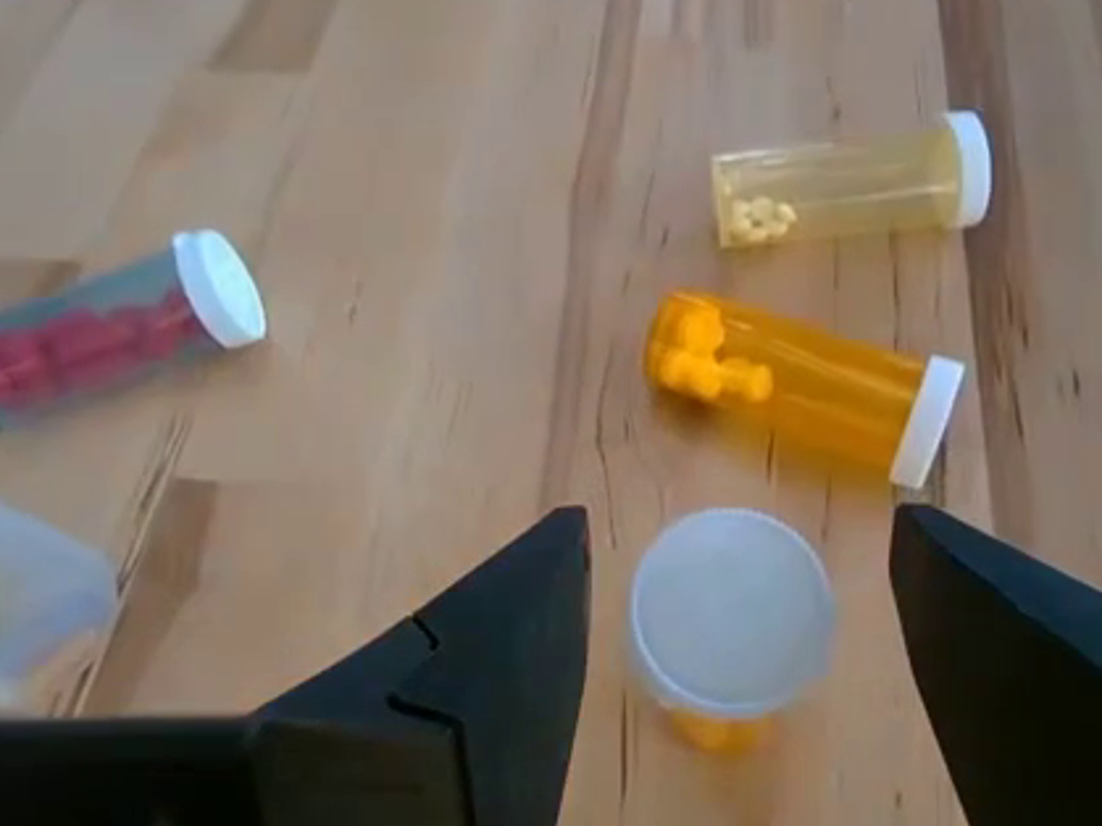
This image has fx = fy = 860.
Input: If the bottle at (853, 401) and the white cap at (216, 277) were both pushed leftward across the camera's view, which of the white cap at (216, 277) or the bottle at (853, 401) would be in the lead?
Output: the white cap
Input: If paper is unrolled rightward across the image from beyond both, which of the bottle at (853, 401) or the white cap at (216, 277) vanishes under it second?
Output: the bottle
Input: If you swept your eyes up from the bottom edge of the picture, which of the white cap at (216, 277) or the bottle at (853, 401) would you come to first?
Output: the bottle
